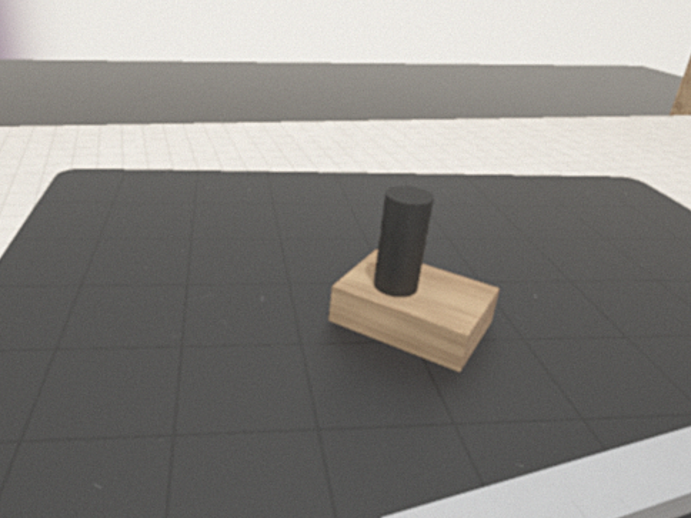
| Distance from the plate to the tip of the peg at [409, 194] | 50 millimeters |
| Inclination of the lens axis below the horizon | 28° |
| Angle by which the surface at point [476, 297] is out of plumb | 90° |
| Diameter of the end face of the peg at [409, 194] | 23 millimeters |
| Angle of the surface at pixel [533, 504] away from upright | 90° |
